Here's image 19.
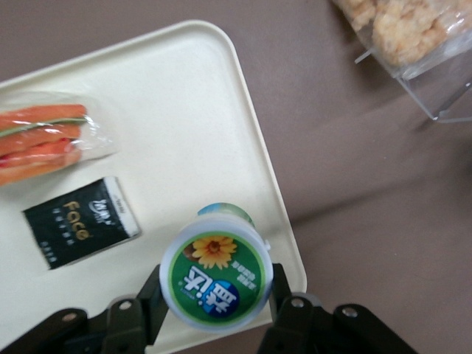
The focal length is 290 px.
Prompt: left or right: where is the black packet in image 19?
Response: left

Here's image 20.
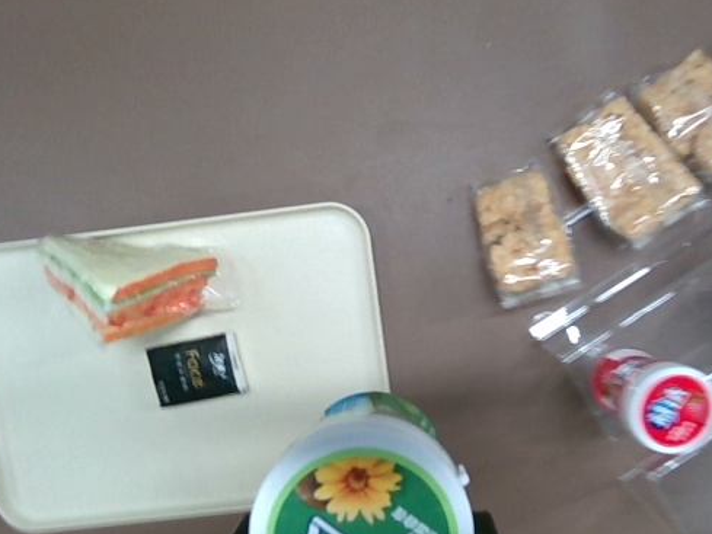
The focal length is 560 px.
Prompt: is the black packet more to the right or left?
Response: left

